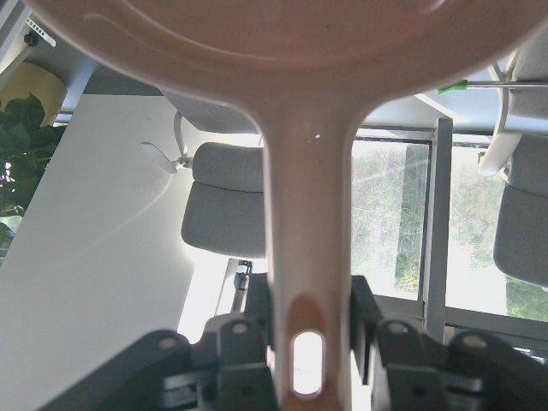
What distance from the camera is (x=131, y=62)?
0.433 feet

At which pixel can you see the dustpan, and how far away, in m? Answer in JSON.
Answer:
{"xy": [257, 51], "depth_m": 0.150}

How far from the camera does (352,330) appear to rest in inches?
5.34

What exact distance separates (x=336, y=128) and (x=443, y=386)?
3.14 inches

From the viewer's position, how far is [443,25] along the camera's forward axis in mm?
141

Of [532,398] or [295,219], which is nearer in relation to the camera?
[532,398]

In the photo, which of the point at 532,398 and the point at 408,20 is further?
the point at 408,20

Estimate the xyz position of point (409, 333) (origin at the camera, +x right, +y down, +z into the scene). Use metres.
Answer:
(0.034, 0.033, 0.102)

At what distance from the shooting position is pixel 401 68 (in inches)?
5.37

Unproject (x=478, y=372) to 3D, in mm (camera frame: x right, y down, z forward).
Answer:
(49, 41, 97)

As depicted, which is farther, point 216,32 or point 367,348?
point 216,32

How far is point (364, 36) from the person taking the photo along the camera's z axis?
147mm

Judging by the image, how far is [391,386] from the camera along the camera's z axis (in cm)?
8.2

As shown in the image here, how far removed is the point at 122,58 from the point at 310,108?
64mm

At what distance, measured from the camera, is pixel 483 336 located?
0.101m

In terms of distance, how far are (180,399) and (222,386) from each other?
0.027 metres

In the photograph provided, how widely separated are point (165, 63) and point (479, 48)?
10.6 cm

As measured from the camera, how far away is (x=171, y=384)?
0.098 m
